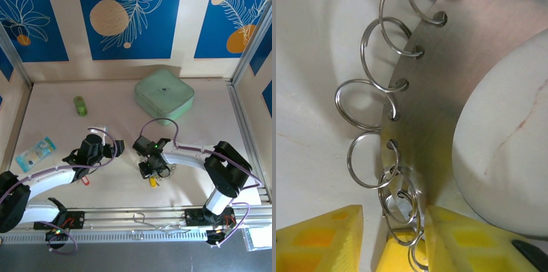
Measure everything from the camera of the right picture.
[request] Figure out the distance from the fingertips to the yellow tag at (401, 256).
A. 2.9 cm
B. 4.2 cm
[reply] A.
